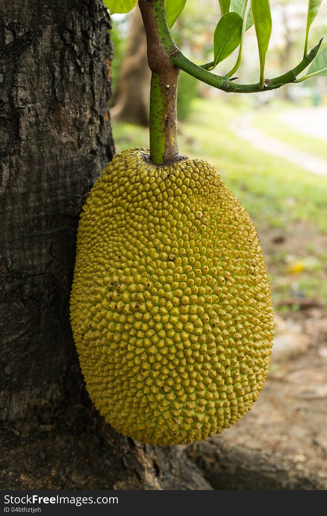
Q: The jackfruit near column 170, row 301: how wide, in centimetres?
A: 24.9 cm
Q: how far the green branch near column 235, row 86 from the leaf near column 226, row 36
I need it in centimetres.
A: 7.8 cm
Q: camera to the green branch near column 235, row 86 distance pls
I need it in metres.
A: 0.853 m
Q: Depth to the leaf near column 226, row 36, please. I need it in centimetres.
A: 88.7 cm
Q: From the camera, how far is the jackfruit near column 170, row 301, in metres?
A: 0.870 m
